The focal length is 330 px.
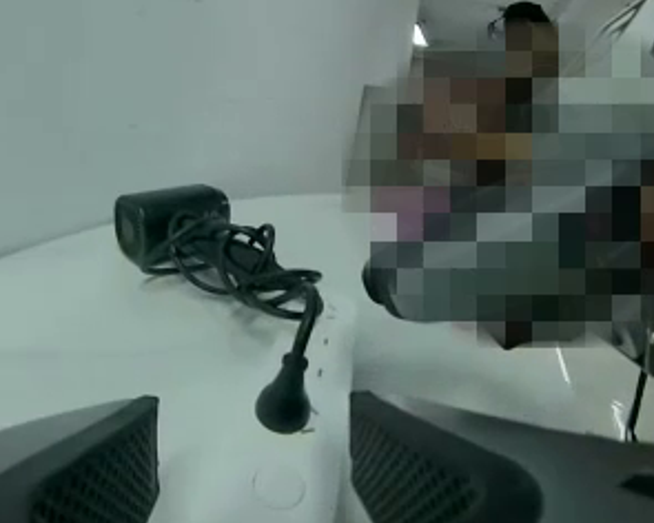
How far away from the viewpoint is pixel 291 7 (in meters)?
0.591

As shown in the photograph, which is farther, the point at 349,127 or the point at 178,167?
the point at 349,127

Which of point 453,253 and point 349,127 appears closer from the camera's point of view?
point 453,253

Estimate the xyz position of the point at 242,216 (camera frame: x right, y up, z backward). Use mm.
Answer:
(-128, 70, -498)

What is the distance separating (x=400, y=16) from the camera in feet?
4.657

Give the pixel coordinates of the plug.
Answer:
(287, 395)

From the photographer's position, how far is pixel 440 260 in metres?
0.121

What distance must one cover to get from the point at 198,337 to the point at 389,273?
0.171 meters

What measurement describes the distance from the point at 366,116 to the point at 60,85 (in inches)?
44.56

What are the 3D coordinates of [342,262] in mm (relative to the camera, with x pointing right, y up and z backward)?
(19, -1, -415)

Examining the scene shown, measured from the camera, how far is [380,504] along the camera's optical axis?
0.074 meters

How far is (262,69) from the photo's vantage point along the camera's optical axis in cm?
57.8

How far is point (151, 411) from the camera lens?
0.282 feet

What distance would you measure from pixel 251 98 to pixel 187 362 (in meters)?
0.527

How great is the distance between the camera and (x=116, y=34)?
282mm

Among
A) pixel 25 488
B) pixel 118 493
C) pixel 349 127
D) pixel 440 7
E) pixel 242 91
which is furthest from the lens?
pixel 440 7

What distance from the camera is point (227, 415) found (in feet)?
0.604

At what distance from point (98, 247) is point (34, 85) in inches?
7.49
